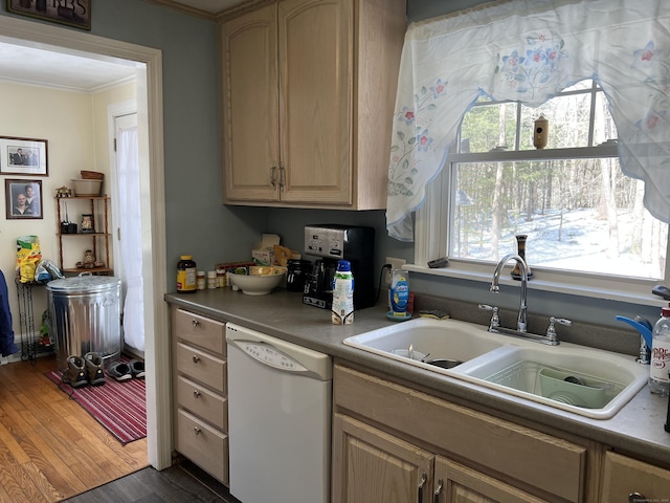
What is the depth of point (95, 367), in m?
3.807
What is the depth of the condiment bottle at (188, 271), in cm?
261.9
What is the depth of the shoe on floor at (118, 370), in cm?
393.8
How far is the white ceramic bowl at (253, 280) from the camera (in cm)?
263.3
